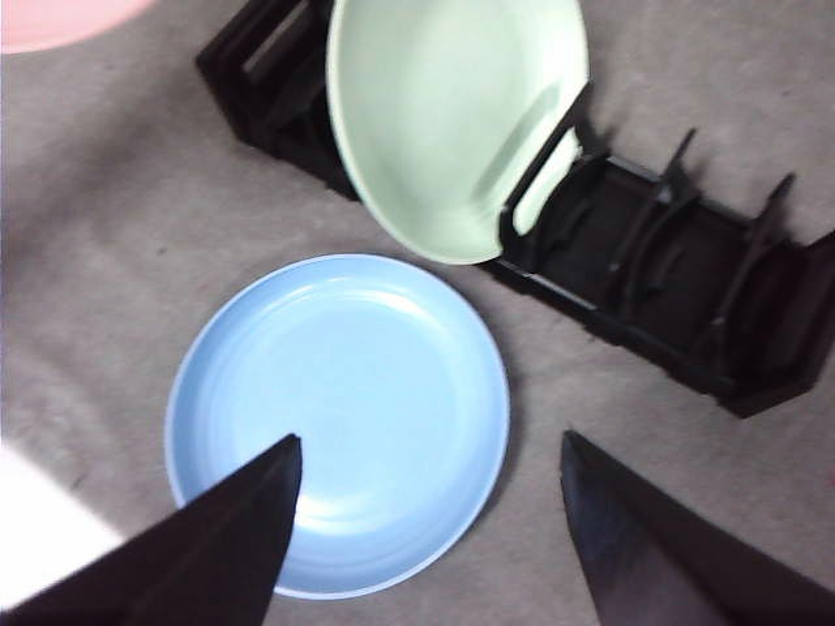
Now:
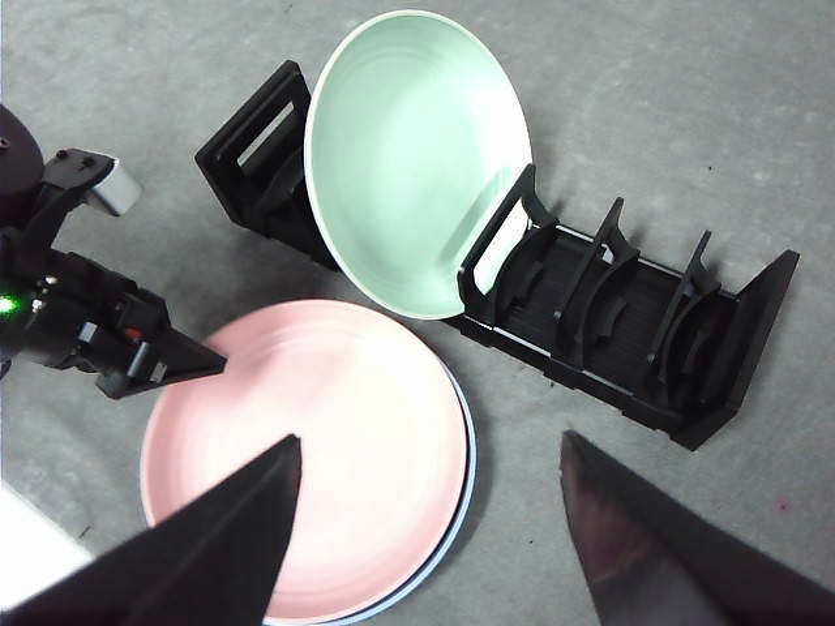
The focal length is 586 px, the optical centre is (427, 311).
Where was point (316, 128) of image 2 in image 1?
[338, 31]
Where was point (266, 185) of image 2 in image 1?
[275, 97]
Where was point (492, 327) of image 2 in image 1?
[530, 275]
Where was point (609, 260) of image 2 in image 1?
[666, 201]
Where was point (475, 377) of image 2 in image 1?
[506, 328]
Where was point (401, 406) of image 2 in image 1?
[424, 358]
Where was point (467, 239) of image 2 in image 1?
[506, 170]
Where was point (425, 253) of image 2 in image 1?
[458, 186]
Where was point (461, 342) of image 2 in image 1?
[492, 288]
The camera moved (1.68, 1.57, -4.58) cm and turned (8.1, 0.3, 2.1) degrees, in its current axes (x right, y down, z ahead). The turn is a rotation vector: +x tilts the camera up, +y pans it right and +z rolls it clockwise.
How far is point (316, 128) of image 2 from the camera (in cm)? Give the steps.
In image 1: (338, 31)
Lens distortion: small
Corrected for the turn = (338, 31) rotated by (-8.1, -0.3, -2.1) degrees = (332, 130)
Shift in x = 332 - 316 = 16 px
Pixels from centre = 332 - 427 = -95 px
Depth = (focal length * move right - pixels from centre * move ahead) / shift = (586 * 1.68 - (-95) * (-4.58)) / 16 = (984.48 - 435.1) / 16 = 549.38 / 16 = 34.3 cm
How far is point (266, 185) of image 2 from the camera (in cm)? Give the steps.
In image 1: (275, 97)
Lens distortion: small
Corrected for the turn = (275, 97) rotated by (-8.1, -0.3, -2.1) degrees = (272, 192)
Shift in y = 192 - 185 = 7 px, too small to triangulate
Depth ~ 48.0 cm
